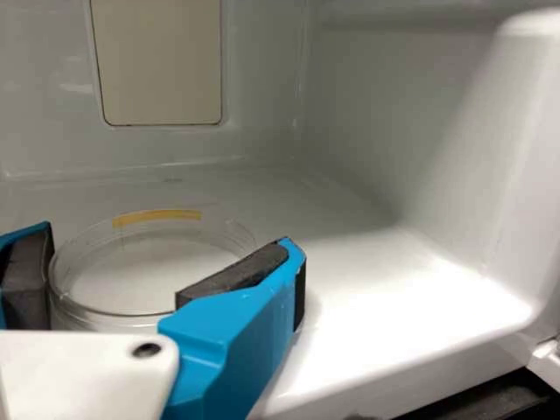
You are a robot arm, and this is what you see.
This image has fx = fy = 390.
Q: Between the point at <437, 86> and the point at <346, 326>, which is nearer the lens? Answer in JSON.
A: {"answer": "point at <346, 326>"}
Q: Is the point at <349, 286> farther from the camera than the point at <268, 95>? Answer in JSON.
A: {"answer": false}
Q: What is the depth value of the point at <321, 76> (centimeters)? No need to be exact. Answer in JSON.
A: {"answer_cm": 35}
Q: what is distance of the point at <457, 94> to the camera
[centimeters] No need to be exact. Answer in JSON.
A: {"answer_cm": 22}
